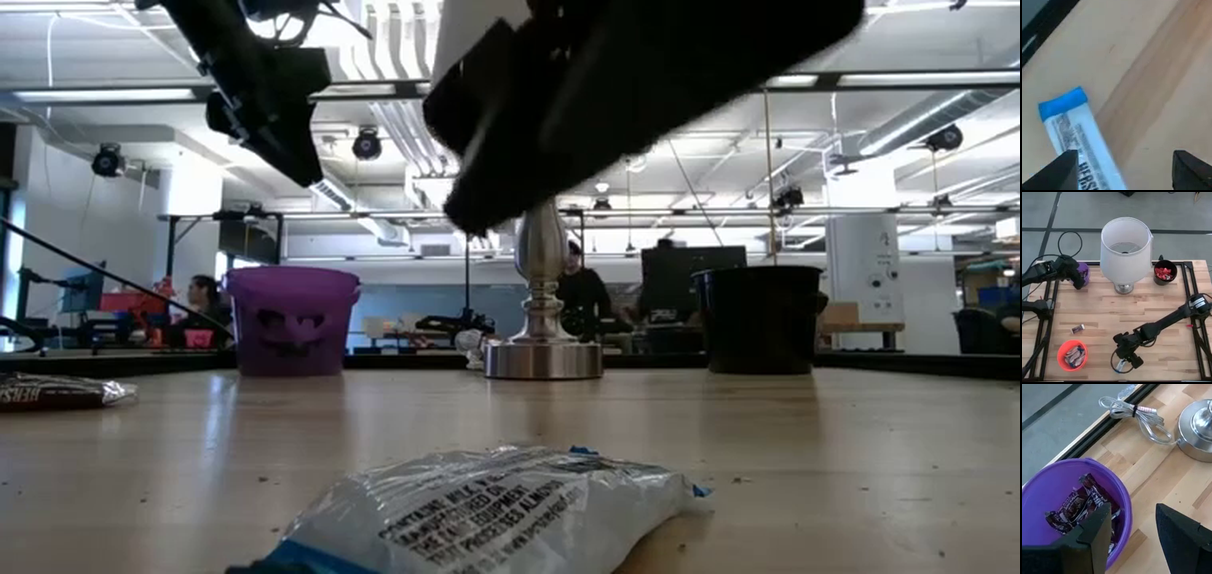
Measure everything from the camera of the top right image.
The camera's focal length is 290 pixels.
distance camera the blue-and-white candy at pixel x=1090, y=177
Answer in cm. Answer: 15.8
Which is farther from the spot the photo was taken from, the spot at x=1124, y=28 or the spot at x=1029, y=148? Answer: spot at x=1124, y=28
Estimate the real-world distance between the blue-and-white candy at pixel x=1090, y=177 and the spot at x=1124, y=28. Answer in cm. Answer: 10.9
